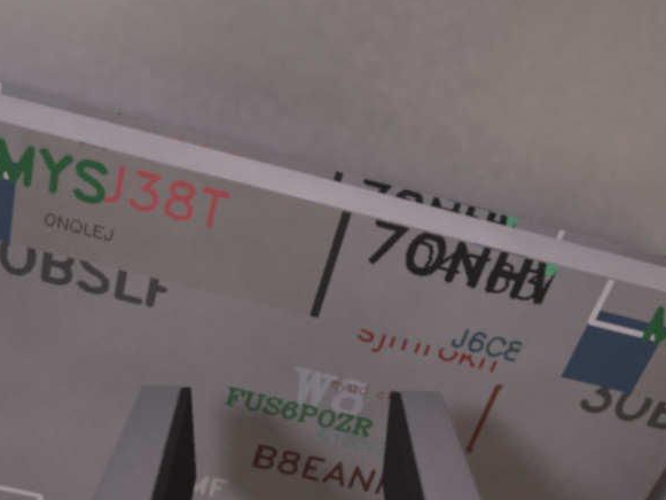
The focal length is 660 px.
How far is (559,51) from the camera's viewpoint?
12.1cm

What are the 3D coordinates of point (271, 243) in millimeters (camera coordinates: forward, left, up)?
(108, 10, 1)

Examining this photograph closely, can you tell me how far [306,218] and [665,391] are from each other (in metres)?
0.072

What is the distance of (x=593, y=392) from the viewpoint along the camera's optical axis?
0.122 metres

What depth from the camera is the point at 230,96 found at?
4.79 inches

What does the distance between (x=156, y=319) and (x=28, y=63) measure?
0.173 ft

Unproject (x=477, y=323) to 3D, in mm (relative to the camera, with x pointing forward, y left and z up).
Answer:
(115, -25, -13)

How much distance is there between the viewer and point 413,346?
11.7 cm

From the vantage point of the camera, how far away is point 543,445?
12.6cm

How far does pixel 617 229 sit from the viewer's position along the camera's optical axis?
136 millimetres

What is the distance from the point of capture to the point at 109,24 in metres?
0.116

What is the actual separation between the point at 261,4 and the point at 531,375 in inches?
3.19

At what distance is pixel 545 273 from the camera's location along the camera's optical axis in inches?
4.41

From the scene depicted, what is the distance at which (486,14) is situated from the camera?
0.388ft

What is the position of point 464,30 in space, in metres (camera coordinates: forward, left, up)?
(0.119, -0.023, 0.039)
